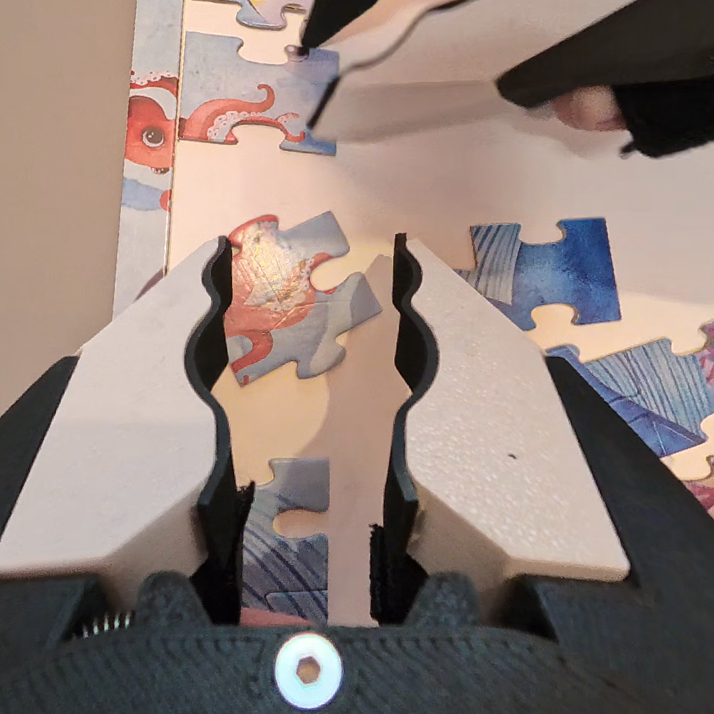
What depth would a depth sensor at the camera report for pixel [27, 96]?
Pixel [27, 96] sits about 5.4 inches away.
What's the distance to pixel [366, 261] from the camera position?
6.3 inches or so.
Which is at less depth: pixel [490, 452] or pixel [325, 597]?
Pixel [490, 452], it seems.
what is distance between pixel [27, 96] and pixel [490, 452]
Around 6.0 inches, point to point.
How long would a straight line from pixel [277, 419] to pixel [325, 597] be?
roughly 1.9 inches
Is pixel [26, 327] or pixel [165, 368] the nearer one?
Pixel [165, 368] is the nearer one.
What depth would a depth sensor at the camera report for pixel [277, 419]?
I'd say 6.0 inches.
